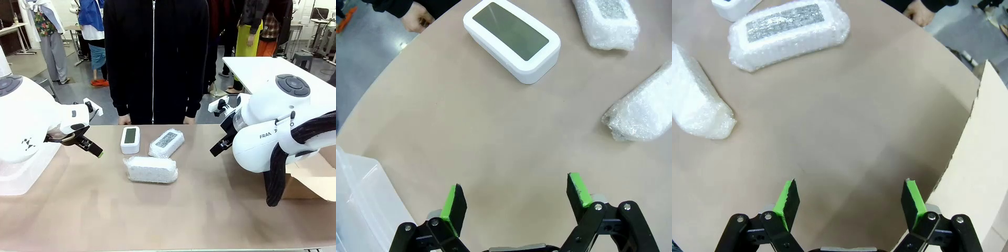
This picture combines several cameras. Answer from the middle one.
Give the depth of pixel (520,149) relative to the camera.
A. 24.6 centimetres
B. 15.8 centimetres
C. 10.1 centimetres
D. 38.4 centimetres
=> A.
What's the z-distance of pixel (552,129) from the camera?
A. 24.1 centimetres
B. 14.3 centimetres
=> A.
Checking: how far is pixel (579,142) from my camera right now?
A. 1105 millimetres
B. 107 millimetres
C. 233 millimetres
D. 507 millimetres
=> C.
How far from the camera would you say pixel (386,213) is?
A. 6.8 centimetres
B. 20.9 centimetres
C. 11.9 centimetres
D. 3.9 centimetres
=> B.
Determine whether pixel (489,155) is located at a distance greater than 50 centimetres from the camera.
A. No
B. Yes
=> A.
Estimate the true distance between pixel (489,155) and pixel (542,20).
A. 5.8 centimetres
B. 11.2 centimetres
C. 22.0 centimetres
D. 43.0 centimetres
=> C.
